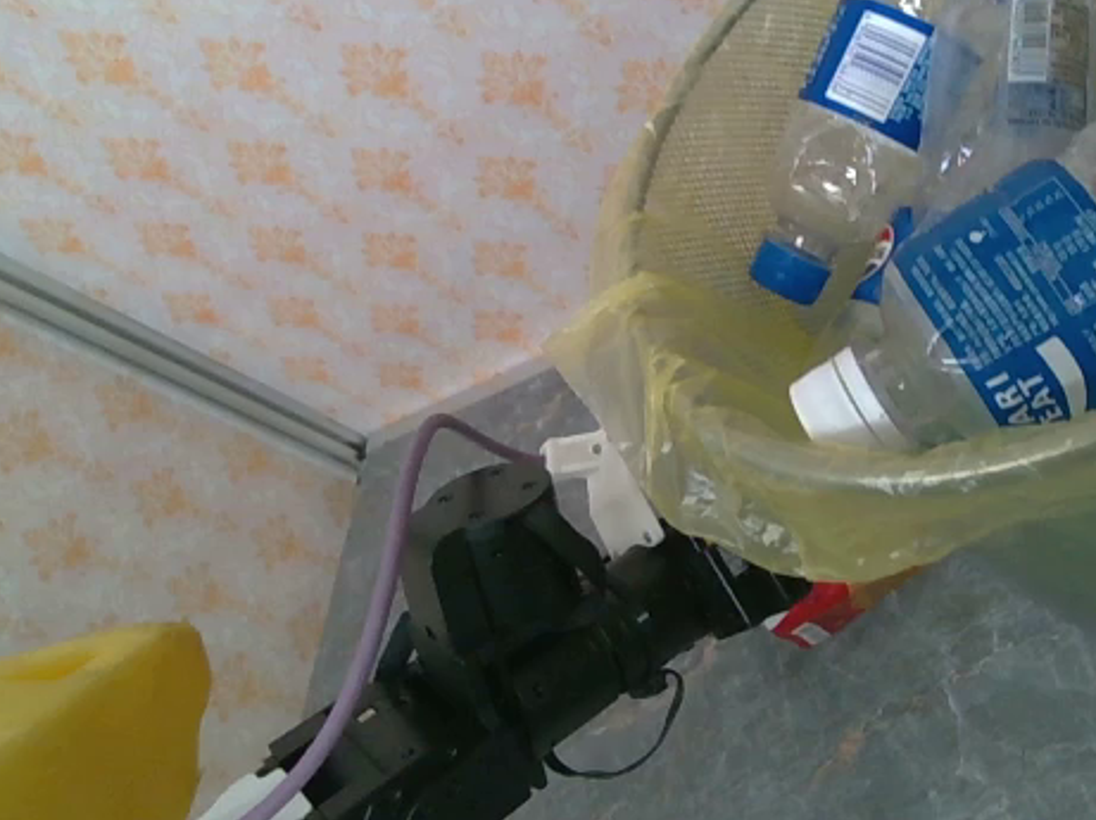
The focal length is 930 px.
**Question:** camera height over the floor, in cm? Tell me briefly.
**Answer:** The lens's height over the floor is 46.5 cm.

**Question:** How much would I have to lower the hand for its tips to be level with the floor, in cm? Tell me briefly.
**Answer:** The tool tip's height over the floor is 39.1 cm.

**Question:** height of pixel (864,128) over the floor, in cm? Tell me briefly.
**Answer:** Measured up from the floor, pixel (864,128) is at 25.1 cm.

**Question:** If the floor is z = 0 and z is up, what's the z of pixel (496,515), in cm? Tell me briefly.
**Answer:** Relative to the floor, the height of pixel (496,515) is 23.2 cm.

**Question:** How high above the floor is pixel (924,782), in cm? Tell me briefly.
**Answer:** Relative to the floor, the height of pixel (924,782) is 0.0 cm.

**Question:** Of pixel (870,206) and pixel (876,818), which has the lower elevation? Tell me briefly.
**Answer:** The one that's lower is pixel (876,818).

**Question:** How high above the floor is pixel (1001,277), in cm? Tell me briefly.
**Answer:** Relative to the floor, the height of pixel (1001,277) is 29.0 cm.

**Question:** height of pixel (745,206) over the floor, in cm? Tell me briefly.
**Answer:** Measured up from the floor, pixel (745,206) is at 23.6 cm.

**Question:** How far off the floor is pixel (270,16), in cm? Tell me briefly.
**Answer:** Pixel (270,16) is 35.8 cm above the floor.

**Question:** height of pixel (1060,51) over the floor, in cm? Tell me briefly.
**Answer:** Pixel (1060,51) is 26.2 cm above the floor.

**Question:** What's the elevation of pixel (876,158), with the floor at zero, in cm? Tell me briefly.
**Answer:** Pixel (876,158) is 24.1 cm above the floor.

